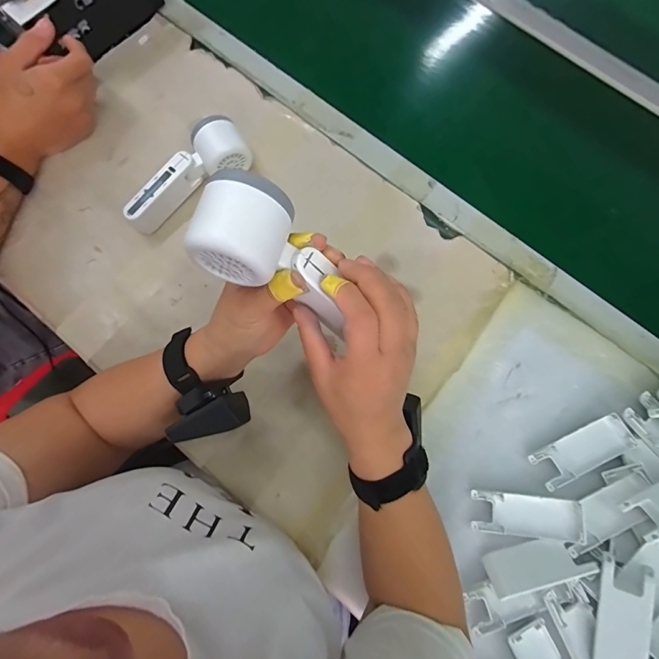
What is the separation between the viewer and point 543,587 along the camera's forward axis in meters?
0.35

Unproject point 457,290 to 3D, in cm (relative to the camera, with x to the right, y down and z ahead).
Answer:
(15.4, -4.7, 45.3)

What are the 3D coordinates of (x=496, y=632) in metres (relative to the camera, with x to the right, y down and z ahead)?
(0.156, 0.282, 0.349)

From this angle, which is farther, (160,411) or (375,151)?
(375,151)

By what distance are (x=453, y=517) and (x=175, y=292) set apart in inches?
15.55

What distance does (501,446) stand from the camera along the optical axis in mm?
407

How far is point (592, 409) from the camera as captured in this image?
1.335 feet

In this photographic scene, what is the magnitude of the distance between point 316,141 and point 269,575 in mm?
482

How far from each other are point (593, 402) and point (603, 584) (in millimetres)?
172

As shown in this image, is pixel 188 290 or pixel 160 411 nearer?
pixel 160 411

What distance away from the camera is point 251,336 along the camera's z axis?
0.30m

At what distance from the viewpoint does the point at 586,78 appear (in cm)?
54.5

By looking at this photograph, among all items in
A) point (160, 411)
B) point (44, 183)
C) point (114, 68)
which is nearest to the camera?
point (160, 411)

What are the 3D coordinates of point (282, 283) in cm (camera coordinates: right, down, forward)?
(-3.2, -3.1, 26.0)

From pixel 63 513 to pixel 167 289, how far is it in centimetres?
26.1

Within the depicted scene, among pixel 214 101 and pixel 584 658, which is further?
pixel 214 101

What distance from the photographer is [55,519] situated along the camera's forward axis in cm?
24.1

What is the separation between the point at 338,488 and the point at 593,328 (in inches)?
13.48

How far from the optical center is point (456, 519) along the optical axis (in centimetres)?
38.8

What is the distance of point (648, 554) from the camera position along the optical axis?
34.5 cm

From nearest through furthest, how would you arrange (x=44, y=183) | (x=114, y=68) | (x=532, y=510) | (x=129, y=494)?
(x=129, y=494), (x=532, y=510), (x=44, y=183), (x=114, y=68)

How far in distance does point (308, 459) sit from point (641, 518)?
325 mm

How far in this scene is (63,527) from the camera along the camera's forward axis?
0.774 feet
